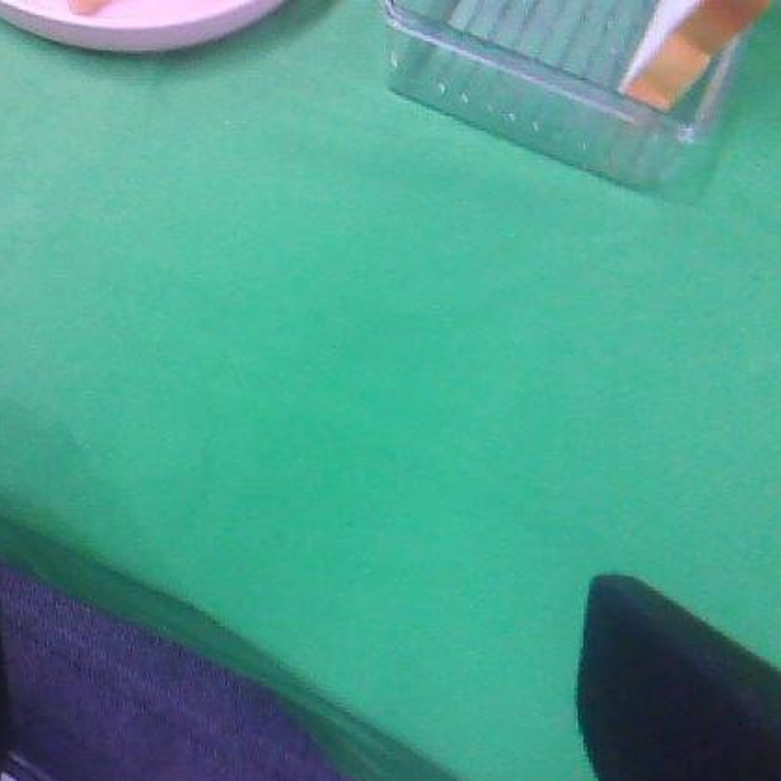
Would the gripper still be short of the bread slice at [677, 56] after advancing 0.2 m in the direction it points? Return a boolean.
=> True
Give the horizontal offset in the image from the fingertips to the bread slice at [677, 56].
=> 162 mm right, more or less.
